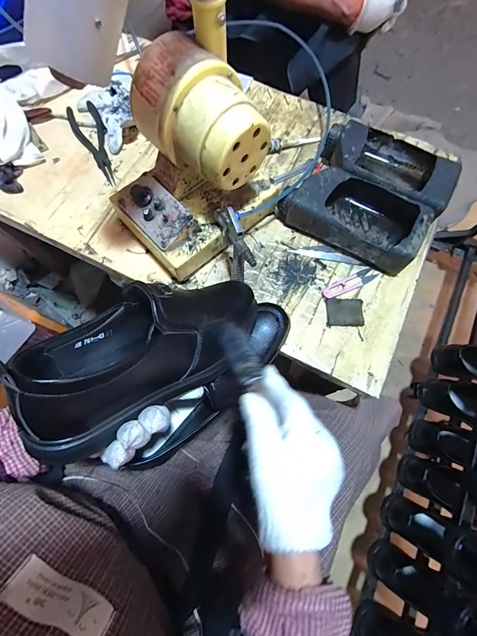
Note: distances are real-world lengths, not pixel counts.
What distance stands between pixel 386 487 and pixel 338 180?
0.80 metres

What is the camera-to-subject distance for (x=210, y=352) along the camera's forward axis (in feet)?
1.05

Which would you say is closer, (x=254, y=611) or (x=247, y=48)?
(x=254, y=611)

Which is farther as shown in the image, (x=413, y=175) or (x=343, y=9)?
(x=343, y=9)

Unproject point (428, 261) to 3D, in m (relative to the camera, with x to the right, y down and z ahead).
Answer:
(0.688, -0.204, 1.073)

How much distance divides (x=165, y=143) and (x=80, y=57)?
5.29 inches

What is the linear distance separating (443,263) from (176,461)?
1121 millimetres

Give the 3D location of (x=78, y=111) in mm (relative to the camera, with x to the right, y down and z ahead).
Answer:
(-319, -411, 590)

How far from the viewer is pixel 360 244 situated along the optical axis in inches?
18.00

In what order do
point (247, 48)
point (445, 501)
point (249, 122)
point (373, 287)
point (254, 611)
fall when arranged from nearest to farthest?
point (254, 611)
point (249, 122)
point (373, 287)
point (445, 501)
point (247, 48)

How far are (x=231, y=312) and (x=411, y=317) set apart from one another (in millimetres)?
894

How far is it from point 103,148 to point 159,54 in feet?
0.96

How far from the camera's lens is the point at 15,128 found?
21.34 inches

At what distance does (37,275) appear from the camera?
98.3 centimetres

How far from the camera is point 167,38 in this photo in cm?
32.3

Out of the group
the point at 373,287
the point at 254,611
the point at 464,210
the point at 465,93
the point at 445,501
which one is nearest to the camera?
the point at 254,611

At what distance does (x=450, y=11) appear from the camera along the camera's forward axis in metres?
1.57

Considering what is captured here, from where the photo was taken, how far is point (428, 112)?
1.30m

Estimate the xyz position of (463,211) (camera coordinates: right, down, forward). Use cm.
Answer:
(82.4, -39.2, 108.9)

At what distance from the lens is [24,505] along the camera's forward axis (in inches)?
7.88

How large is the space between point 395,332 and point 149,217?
0.41 metres

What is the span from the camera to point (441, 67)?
55.69 inches

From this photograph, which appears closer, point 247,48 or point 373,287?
point 373,287
